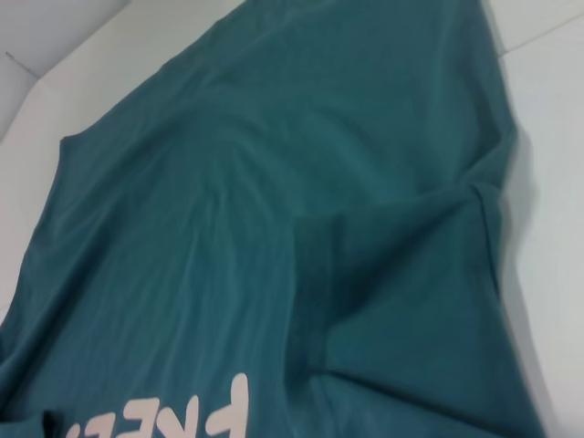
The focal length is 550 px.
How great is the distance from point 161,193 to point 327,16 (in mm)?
209

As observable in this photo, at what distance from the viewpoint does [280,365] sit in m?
0.29

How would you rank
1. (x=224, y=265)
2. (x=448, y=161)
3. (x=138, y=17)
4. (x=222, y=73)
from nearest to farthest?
(x=448, y=161)
(x=224, y=265)
(x=222, y=73)
(x=138, y=17)

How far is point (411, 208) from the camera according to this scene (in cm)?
26.3

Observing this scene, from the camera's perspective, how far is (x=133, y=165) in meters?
0.55

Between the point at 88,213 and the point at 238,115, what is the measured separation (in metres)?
0.20

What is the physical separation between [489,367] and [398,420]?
43 millimetres

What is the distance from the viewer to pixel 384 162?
12.68 inches

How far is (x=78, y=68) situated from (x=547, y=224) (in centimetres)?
86.5

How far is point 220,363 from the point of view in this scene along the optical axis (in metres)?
0.32

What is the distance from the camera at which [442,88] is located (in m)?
0.33

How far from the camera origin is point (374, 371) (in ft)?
0.82

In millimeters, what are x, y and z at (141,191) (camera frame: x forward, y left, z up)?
(513, 144, 28)

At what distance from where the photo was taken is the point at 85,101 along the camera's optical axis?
0.80 meters

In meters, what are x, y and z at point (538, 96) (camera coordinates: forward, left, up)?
(0.282, -0.122, 0.063)

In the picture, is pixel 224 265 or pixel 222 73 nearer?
pixel 224 265

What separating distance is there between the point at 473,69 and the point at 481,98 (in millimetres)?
27

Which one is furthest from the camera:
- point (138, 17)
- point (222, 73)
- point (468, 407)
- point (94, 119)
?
point (138, 17)

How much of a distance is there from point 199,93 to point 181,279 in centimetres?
23.0

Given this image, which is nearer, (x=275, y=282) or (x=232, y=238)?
(x=275, y=282)

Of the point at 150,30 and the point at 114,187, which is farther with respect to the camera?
the point at 150,30

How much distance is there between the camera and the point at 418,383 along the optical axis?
0.23 m

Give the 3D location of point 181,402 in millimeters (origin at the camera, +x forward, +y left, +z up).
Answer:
(323, 67, -105)
